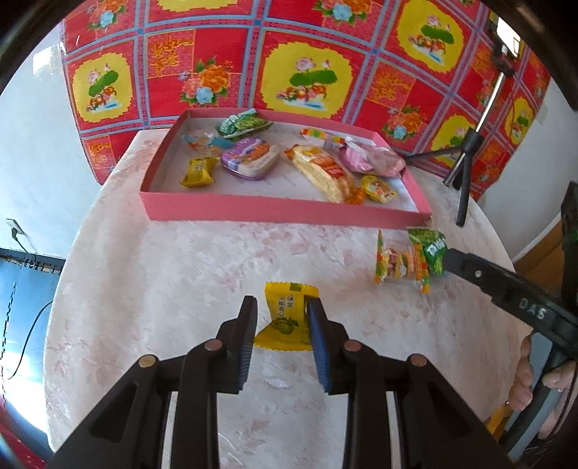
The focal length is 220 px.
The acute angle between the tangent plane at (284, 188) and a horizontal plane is 1°.
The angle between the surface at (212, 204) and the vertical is 2°.
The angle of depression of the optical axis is 51°.
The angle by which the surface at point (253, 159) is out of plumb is 86°.
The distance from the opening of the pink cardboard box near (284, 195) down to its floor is 3 centimeters.
